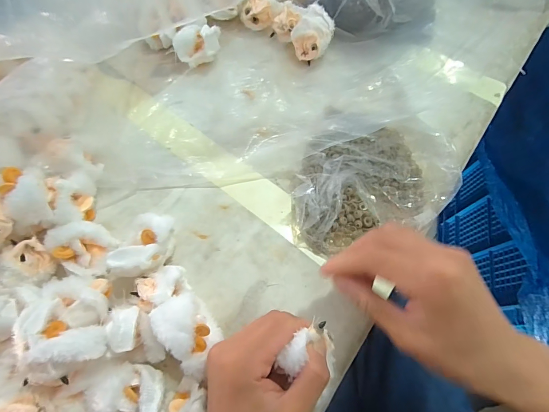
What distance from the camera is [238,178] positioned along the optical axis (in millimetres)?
364

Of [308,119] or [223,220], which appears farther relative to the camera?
[308,119]

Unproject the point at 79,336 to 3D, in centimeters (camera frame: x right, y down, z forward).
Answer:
(-14.1, 9.4, 22.4)

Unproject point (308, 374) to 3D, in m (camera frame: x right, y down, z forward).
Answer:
(0.023, 0.116, 0.221)

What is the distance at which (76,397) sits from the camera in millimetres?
236

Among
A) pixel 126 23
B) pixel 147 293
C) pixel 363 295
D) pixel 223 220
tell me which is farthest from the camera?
pixel 126 23

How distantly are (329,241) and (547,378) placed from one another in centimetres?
18.7

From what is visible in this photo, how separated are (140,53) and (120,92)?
0.234ft

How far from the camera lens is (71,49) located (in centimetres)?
33.2

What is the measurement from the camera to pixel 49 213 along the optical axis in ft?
0.945

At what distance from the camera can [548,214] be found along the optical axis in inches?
27.02

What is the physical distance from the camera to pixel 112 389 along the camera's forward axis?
23.0cm

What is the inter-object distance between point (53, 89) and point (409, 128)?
0.401m

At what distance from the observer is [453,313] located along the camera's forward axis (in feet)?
0.650

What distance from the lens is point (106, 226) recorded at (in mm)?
334

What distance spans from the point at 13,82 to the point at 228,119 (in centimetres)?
21.3

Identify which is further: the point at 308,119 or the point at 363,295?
the point at 308,119

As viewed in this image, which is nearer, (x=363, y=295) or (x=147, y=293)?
(x=363, y=295)

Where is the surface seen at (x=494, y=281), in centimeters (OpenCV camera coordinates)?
(54.9, 19.0, 82.8)

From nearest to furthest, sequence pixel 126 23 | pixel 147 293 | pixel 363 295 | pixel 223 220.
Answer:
pixel 363 295, pixel 147 293, pixel 223 220, pixel 126 23

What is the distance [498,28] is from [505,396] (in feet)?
1.633

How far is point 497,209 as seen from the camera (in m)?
0.784

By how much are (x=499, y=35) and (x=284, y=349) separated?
533 millimetres
